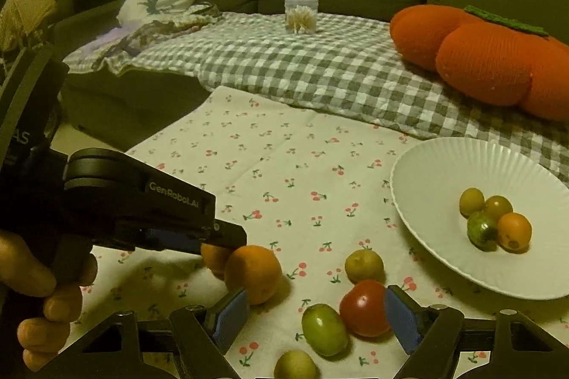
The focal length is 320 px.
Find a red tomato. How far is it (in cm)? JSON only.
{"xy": [365, 307], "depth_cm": 19.8}
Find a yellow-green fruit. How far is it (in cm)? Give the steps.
Position in the image: (363, 265)
Endpoints: (344, 266), (383, 266)
Apparent size = 383 - 344 = 39 px
True size ≈ 2.9 cm
Depth = focal length * true size / apparent size = 320 * 2.9 / 39 = 23.8 cm
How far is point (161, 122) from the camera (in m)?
0.679
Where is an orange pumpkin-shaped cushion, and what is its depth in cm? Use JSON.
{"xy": [497, 61], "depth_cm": 31.1}
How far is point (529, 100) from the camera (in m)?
0.325
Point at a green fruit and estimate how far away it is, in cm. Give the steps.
Position in the image: (324, 329)
Endpoints: (305, 339), (344, 323)
Apparent size = sqrt((344 - 305)^2 + (339 - 323)^2) = 42 px
True size ≈ 2.7 cm
Depth = focal length * true size / apparent size = 320 * 2.7 / 42 = 20.6 cm
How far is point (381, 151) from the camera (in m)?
0.368
